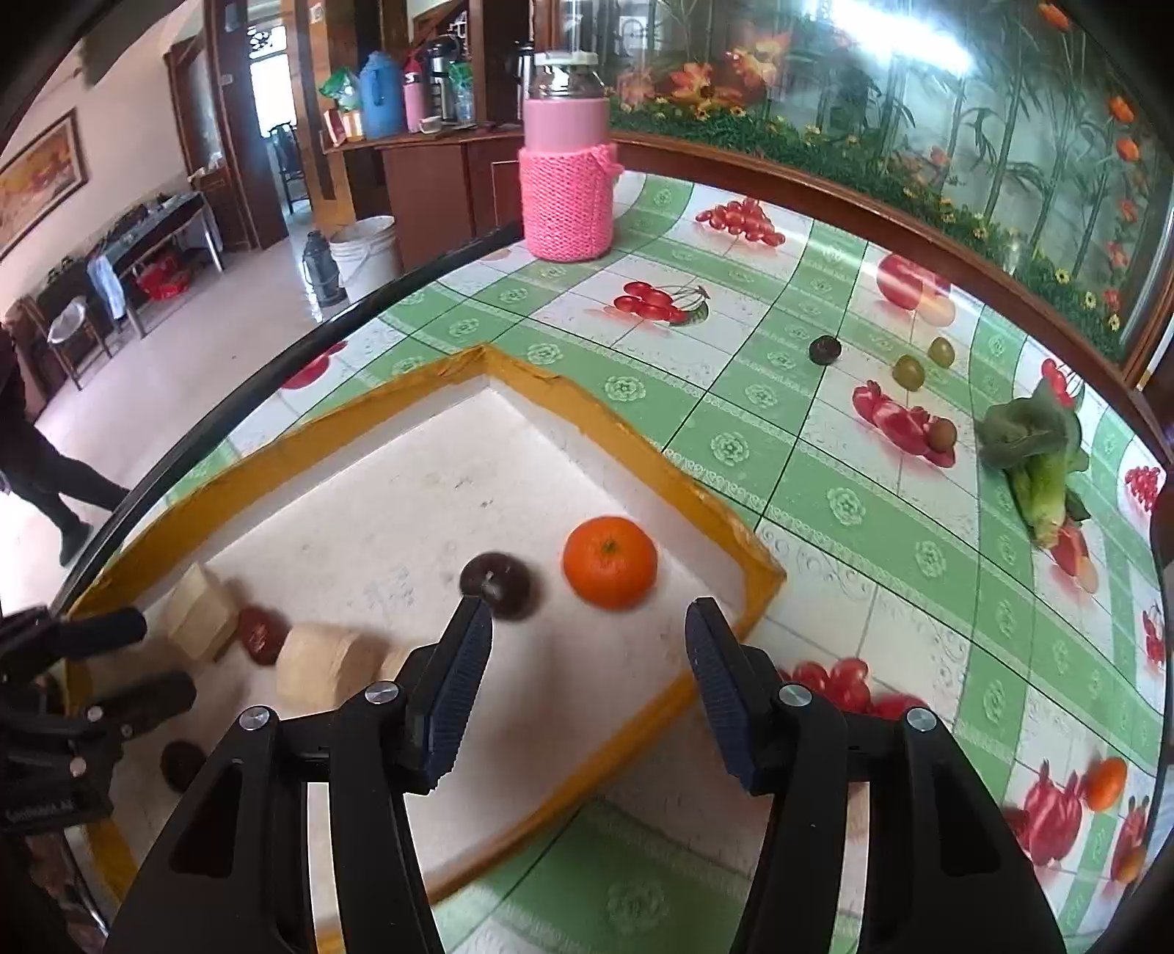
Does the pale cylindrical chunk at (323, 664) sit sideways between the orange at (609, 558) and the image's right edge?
No.
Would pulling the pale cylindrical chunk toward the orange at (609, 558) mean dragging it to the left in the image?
No.
